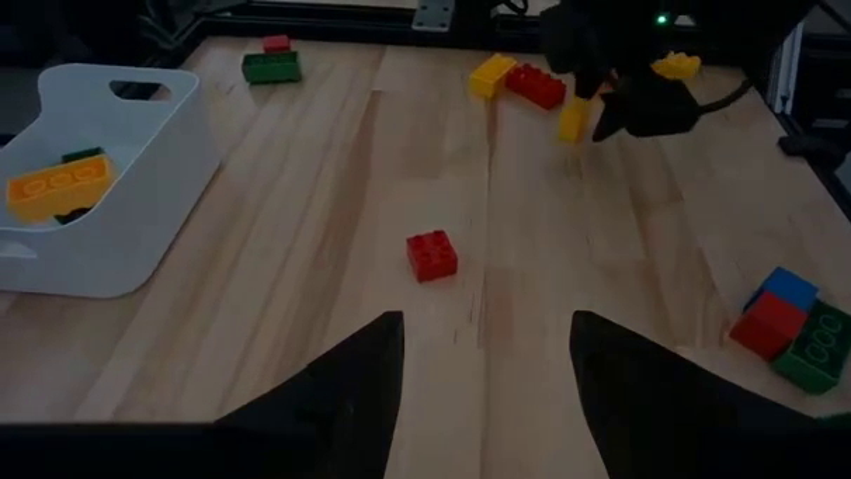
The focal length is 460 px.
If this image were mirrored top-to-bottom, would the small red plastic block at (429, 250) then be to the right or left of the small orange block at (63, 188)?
right
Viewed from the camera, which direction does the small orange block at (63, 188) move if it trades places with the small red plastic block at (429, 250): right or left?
right
